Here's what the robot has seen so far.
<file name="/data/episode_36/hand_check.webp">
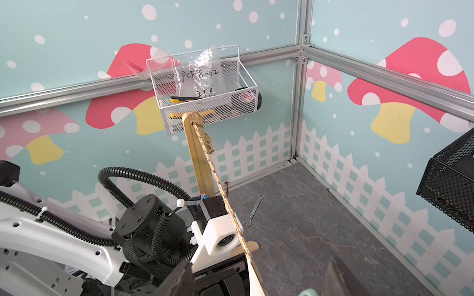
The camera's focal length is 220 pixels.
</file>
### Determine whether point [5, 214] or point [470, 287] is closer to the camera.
point [5, 214]

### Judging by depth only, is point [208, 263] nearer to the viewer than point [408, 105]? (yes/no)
Yes

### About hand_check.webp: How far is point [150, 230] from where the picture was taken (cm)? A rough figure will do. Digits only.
29

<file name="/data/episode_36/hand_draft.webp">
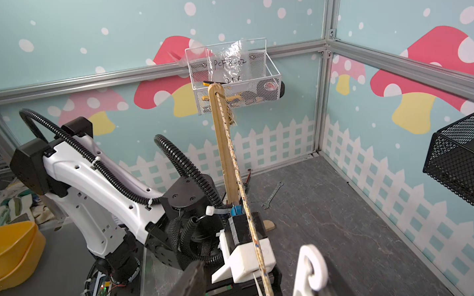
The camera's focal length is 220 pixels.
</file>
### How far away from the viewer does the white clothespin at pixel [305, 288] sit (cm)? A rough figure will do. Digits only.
7

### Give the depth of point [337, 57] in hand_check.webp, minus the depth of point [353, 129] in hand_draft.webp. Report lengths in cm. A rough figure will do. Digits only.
-14

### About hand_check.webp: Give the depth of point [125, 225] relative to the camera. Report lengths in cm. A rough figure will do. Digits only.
30

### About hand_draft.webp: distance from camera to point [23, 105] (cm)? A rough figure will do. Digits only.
66

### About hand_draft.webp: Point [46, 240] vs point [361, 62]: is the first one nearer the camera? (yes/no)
No

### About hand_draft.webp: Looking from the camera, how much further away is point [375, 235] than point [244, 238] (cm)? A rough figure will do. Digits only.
42

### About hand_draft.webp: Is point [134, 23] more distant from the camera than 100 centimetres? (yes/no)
No

